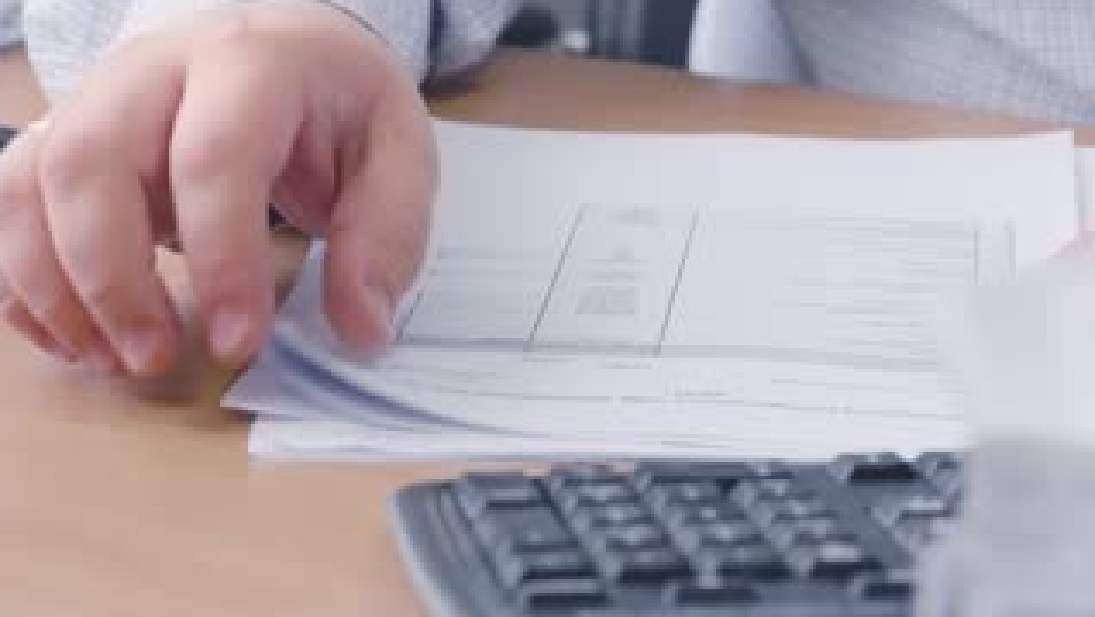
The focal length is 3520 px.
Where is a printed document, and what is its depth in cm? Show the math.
Pixel: (676, 301)
Endpoints: (228, 398), (1082, 218)
Span in the image = √((1082 - 228)² + (398 - 218)²) = 873 px
Actual span ≈ 21.5 cm
Depth = focal length × actual span / span in the image = 3520 × 21.5 / 873 = 86.7 cm
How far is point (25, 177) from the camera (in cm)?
85.5
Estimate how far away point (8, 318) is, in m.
0.85
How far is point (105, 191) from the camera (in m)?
0.84
